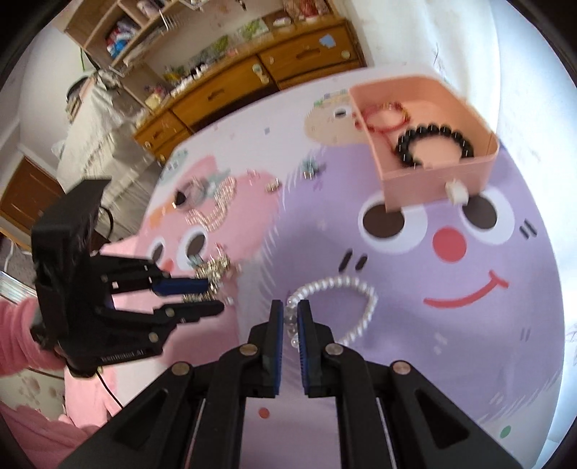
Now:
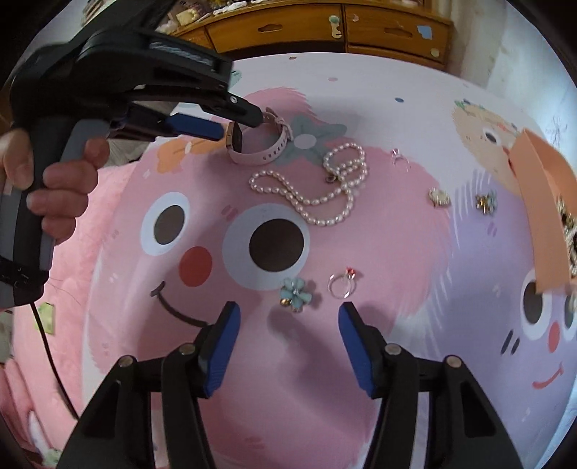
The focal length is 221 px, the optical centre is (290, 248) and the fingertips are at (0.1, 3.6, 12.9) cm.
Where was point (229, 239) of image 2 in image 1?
[179, 252]
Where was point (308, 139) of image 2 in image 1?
[212, 185]
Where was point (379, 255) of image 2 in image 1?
[235, 234]
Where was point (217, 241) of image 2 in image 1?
[175, 254]
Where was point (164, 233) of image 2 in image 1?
[155, 259]
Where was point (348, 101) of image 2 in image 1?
[235, 149]
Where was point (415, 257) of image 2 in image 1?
[254, 227]
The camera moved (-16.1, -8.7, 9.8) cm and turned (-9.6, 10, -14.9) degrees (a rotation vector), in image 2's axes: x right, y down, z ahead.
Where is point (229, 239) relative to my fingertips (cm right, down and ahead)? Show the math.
Same point in image 1: (179, 252)
Lens distortion: too large to triangulate
Depth ~ 17.0 cm
Right of the camera = (x - centre x) * depth / focal length = (229 - 290) * 17.0 / 221 = -4.7 cm
Down from the camera = (y - centre y) * depth / focal length = (239 - 248) * 17.0 / 221 = -0.7 cm
From the fingertips = (right, down, depth) - fingertips = (-4.7, -0.7, 17.0) - (0.1, 3.6, 12.9) = (-4.8, -4.3, 4.1) cm
Between the fingers? no
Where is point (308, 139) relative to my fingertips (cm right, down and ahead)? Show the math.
Same point in image 1: (212, 185)
Lens distortion: too large to triangulate
Depth ~ 18.9 cm
Right of the camera ~ 1.8 cm
Down from the camera ~ -10.2 cm
From the fingertips = (right, down, depth) - fingertips = (1.8, -10.2, 18.9) - (0.1, 3.6, 12.9) = (1.7, -13.8, 6.0) cm
Between the fingers? no
